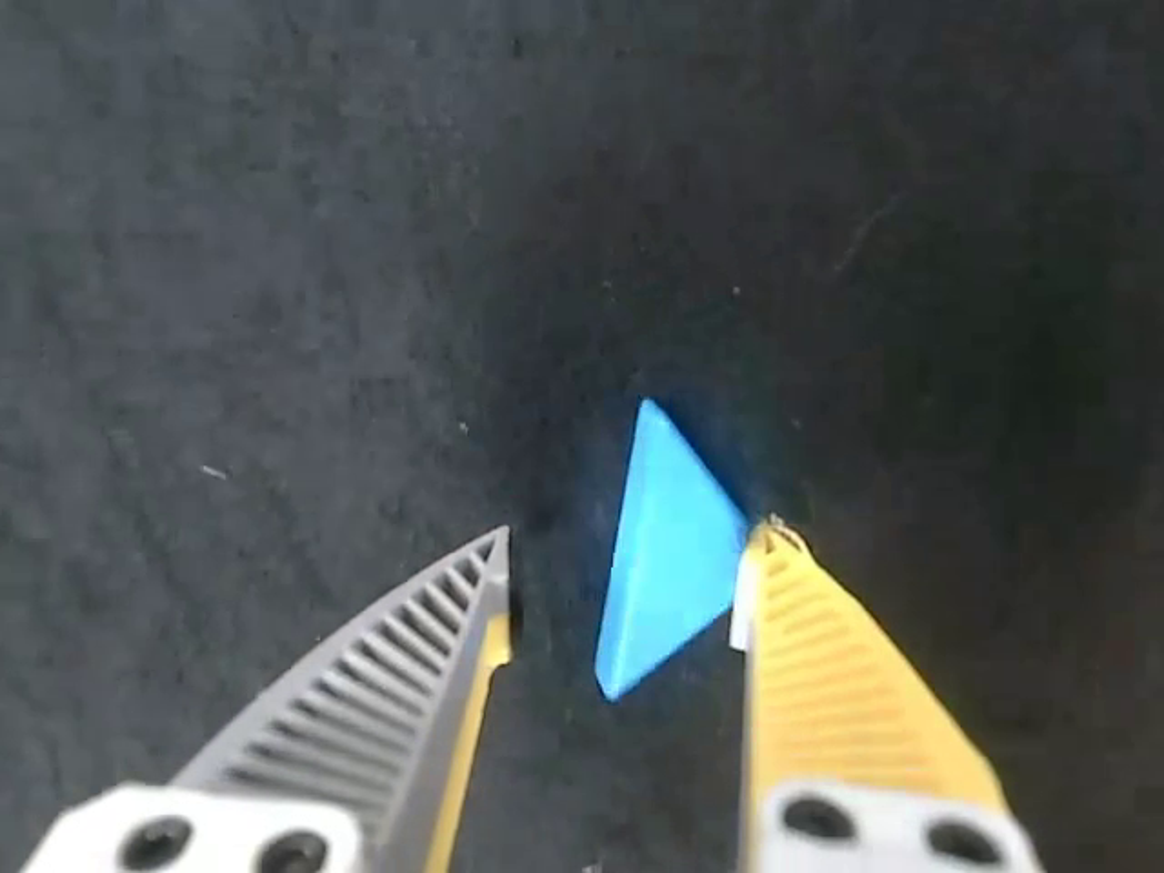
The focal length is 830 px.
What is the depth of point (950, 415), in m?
0.115
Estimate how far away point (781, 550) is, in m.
0.116
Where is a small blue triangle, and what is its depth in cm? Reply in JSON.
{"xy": [681, 526], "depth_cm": 11.7}
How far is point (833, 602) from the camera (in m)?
0.105
